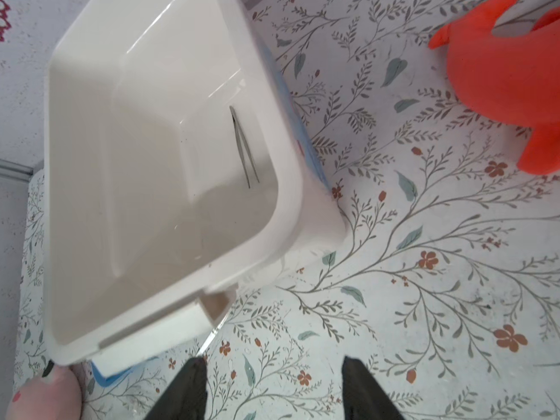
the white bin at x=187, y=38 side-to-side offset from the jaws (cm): left by 10.0
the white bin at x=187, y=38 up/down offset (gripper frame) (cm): up by 10.7
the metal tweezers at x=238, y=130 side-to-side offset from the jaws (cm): left by 4.4
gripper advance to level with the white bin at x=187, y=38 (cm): 33.3
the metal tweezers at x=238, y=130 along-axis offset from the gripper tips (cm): 33.1
